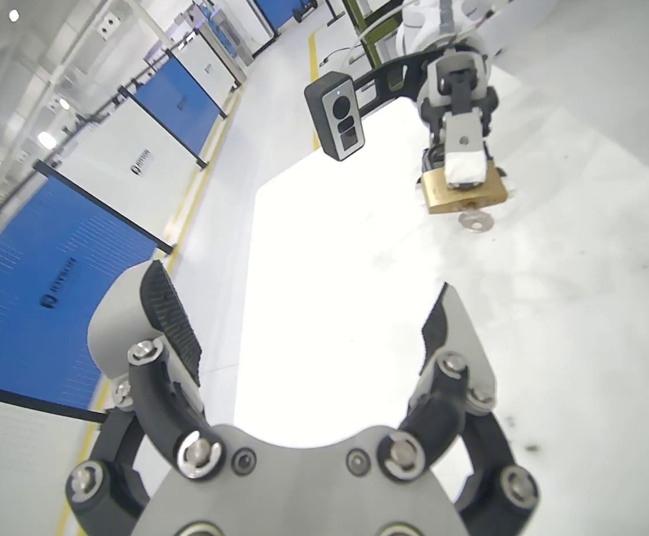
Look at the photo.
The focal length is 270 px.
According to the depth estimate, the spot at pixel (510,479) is 2.5 inches from the camera.
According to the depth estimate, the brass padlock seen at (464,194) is 6.7 inches from the camera.
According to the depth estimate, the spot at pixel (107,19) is 147.5 inches from the camera.
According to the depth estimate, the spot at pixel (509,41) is 62.5 inches from the camera.
